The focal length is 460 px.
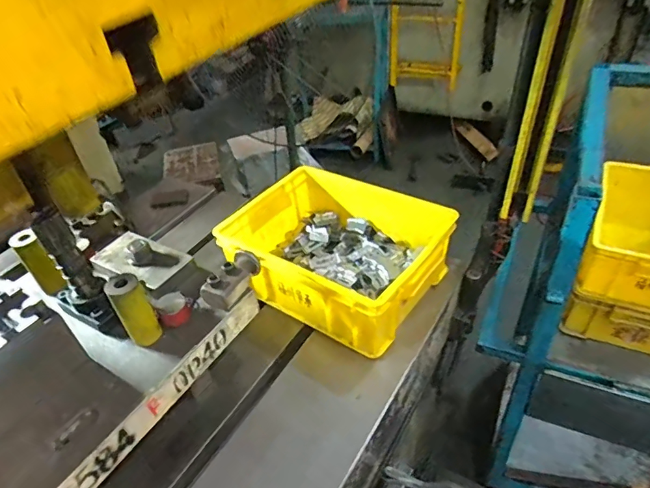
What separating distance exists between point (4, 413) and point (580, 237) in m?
0.882

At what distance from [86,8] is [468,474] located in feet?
5.397

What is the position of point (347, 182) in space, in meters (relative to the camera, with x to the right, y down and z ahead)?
(0.040, -0.111, 0.868)

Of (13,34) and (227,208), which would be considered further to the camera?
(227,208)

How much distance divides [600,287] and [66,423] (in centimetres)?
96.3

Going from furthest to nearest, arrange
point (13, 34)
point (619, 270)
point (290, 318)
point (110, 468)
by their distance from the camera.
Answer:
1. point (619, 270)
2. point (290, 318)
3. point (110, 468)
4. point (13, 34)

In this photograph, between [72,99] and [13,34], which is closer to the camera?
[13,34]

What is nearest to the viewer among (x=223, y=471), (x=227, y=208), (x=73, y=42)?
(x=73, y=42)

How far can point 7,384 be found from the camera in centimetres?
48.7

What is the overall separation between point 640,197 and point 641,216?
0.088 meters

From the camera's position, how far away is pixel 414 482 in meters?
0.658

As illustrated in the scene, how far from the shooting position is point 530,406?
106.7cm

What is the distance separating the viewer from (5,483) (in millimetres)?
452

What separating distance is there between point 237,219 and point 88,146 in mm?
410

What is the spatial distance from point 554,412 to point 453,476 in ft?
1.475

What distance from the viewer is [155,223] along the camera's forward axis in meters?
1.106

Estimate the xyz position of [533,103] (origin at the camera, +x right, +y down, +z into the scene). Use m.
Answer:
(0.309, -0.205, 0.715)

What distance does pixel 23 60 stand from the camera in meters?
0.239

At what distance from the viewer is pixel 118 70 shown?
288 mm

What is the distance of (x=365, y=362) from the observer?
698 mm

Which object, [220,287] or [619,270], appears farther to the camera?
[619,270]

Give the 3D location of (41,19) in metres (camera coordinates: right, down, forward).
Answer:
(-0.147, -0.115, 0.243)

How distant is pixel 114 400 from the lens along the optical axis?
1.698 feet
